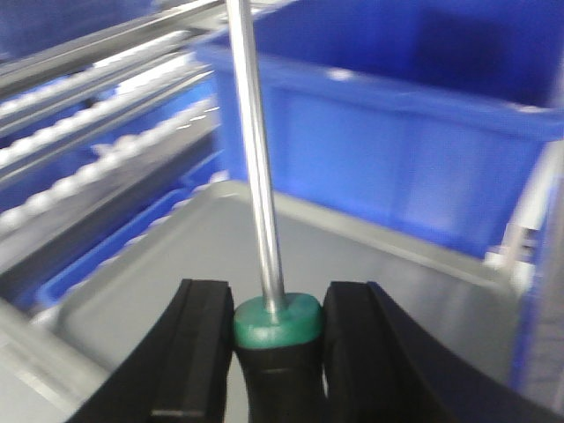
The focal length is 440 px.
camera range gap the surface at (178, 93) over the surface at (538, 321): 52.8 cm
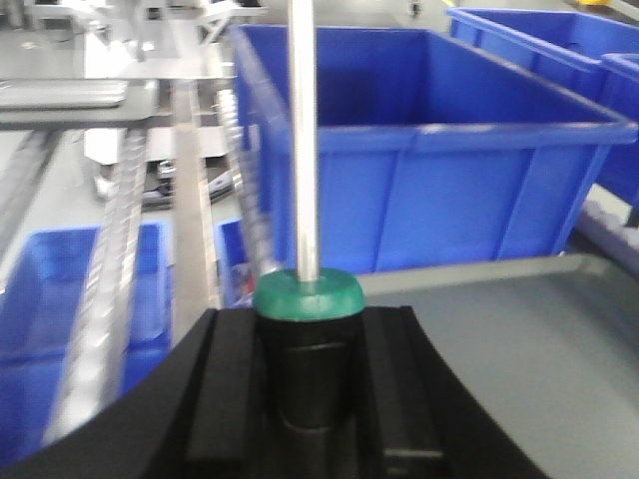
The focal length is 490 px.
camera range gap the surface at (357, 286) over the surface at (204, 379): 2.5 cm
